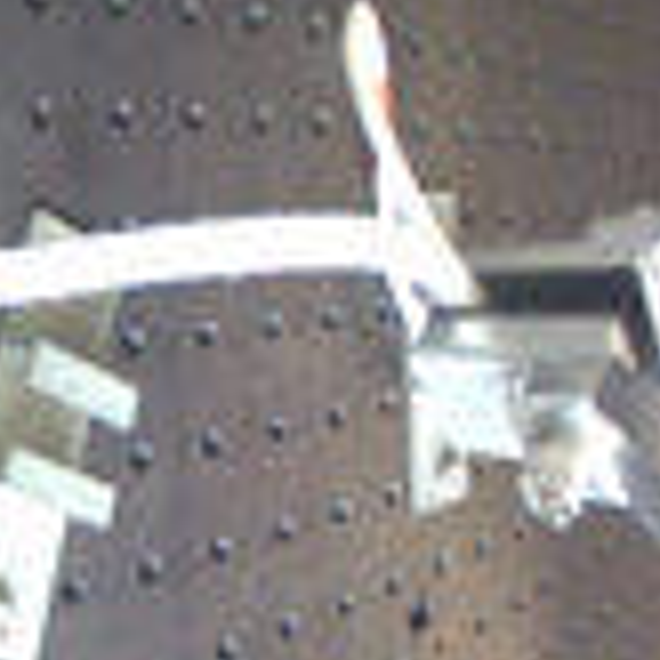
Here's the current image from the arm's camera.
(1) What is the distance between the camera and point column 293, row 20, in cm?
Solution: 27.7 cm.
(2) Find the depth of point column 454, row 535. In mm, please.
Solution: 329 mm.
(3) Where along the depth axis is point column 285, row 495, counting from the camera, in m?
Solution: 0.274 m.
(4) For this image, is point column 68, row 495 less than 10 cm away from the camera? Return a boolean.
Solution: False
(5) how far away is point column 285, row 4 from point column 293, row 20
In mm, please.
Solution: 5 mm.
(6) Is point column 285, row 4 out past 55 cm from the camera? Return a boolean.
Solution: False
